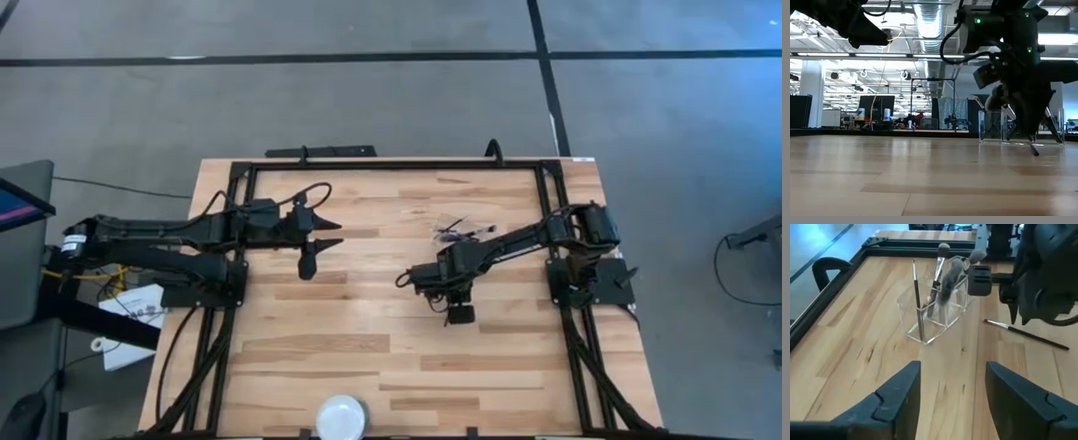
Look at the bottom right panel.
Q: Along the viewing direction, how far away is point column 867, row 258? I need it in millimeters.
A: Somewhere near 691 mm.
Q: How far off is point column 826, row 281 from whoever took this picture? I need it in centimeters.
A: About 63.2 cm.
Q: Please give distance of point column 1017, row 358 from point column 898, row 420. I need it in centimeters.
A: Looks like 36.9 cm.
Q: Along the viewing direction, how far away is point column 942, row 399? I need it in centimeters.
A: The camera is 35.3 cm from point column 942, row 399.
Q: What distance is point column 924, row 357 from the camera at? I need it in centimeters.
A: 41.3 cm or so.
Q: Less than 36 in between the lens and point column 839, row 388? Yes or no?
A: Yes.
